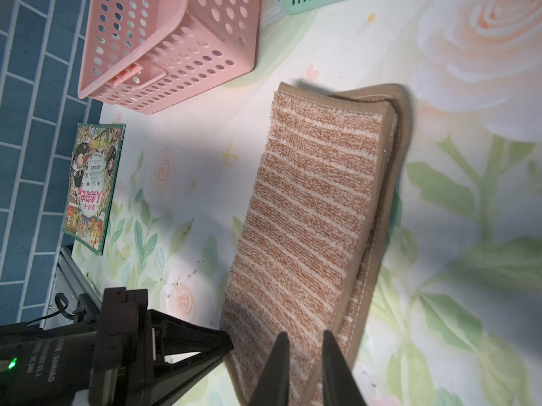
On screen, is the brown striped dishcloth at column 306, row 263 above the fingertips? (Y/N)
Y

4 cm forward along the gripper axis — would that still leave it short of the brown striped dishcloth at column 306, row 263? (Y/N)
Y

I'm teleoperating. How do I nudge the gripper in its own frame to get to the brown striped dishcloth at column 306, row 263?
0.5 cm right, 2.9 cm down and 8.3 cm forward

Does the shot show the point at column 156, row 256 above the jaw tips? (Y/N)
Y

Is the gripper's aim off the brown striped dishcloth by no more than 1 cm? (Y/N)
N

